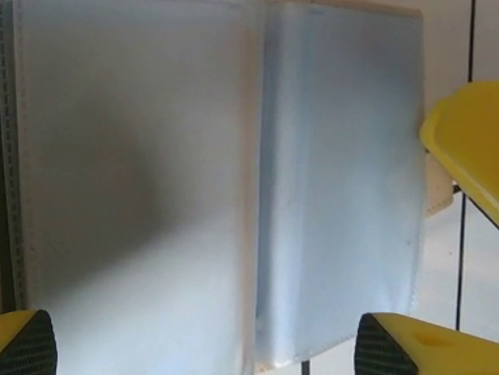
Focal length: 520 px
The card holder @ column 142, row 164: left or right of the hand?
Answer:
left
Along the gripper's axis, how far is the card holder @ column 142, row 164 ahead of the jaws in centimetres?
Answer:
3
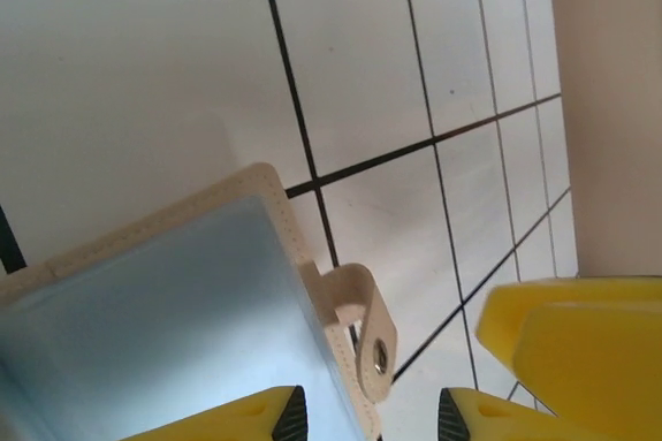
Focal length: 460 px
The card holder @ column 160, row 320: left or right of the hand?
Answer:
left
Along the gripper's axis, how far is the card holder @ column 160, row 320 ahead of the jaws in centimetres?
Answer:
3
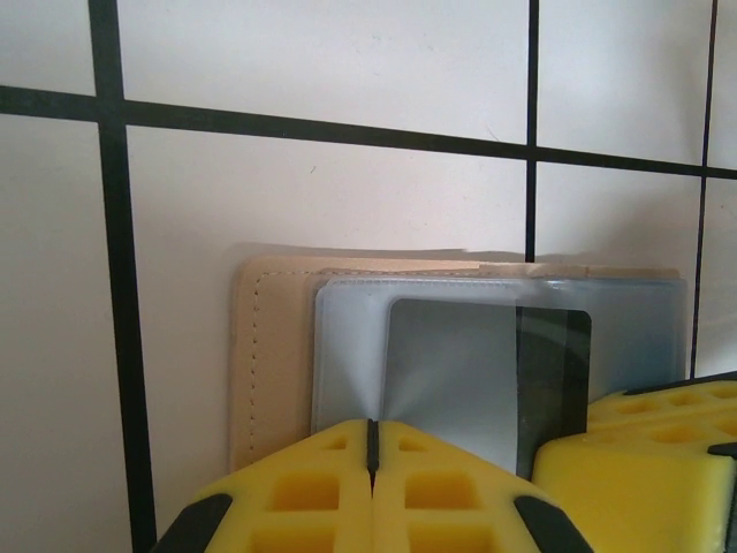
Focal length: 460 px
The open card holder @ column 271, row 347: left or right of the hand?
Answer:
left
